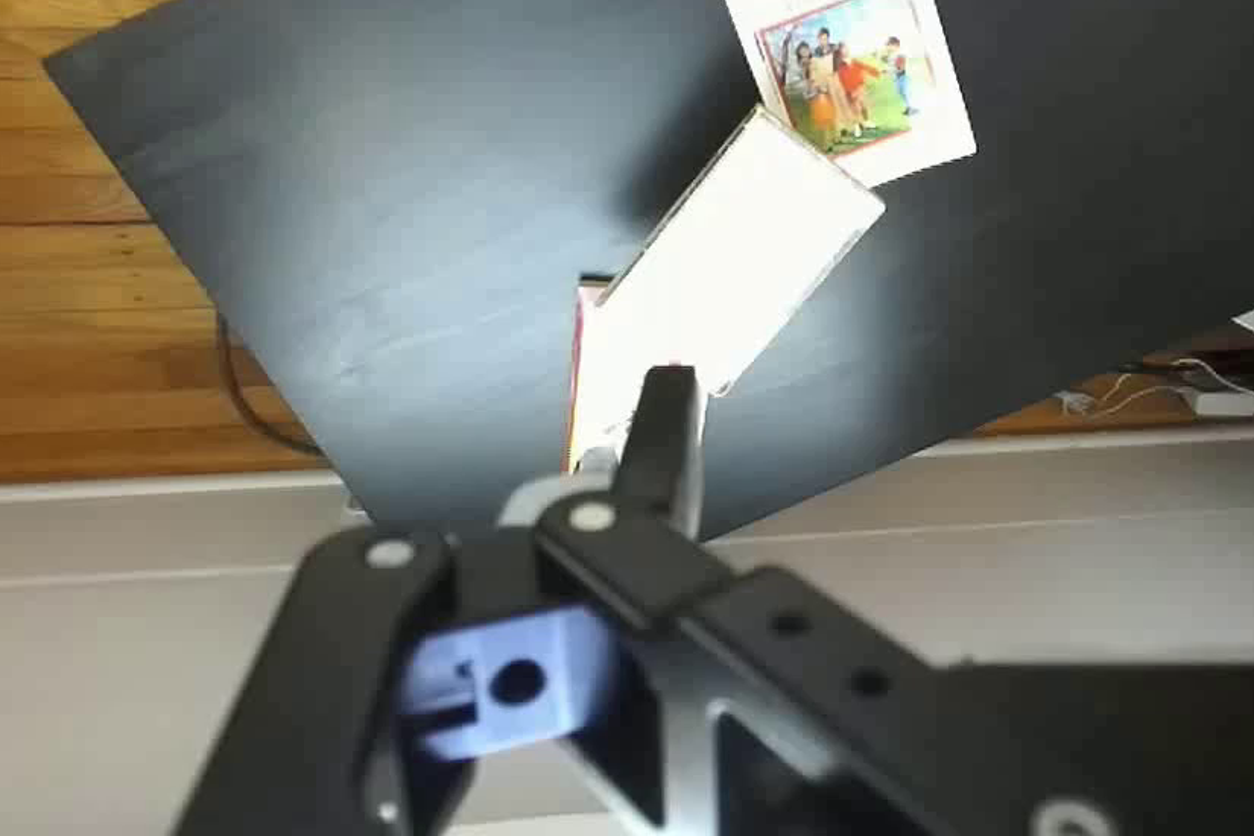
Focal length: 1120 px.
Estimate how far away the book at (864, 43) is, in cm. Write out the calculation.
True span ≈ 13.5 cm
Edges: (757, 79), (940, 18)
Apparent span = sqrt((940 - 757)^2 + (79 - 18)^2) = 193 px
Distance from the camera = focal length * true span / apparent span = 1120 * 13.5 / 193 = 78.3 cm
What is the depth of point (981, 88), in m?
0.812
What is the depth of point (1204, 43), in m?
0.819
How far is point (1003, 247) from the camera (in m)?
0.868
